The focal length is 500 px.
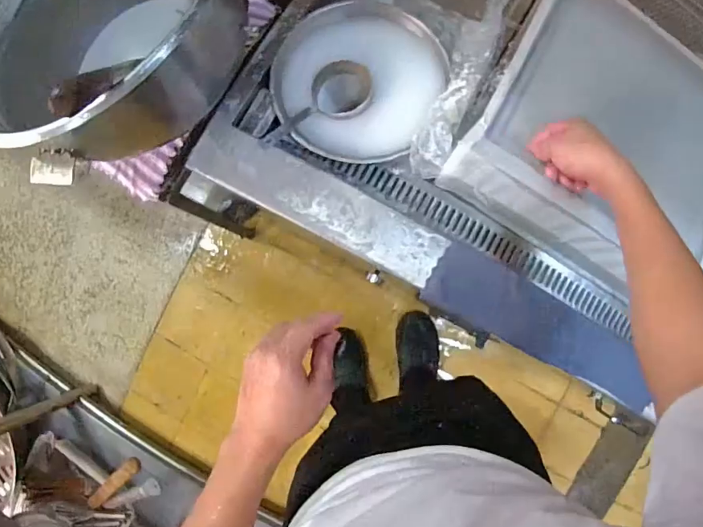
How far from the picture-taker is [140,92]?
524 millimetres

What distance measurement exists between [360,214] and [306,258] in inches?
31.03

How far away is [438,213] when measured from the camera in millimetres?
701

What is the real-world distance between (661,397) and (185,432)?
1.375m

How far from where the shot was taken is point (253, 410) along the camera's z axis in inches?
16.76

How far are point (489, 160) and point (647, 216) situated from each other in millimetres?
226

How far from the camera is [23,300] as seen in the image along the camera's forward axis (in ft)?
4.724

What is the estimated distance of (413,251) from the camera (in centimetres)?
62.7

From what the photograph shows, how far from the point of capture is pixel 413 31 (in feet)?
2.136

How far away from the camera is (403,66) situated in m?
0.654

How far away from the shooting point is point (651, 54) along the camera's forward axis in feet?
1.959

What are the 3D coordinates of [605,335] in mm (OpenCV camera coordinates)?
(376, 101, 659)

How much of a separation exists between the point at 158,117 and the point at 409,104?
32.6 centimetres

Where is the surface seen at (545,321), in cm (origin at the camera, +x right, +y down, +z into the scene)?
(26.6, 7.7, 63.9)

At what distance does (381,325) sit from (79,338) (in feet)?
3.219

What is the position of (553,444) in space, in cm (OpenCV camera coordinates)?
(62.4, 55.4, 136.8)

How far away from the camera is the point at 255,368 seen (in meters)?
0.440
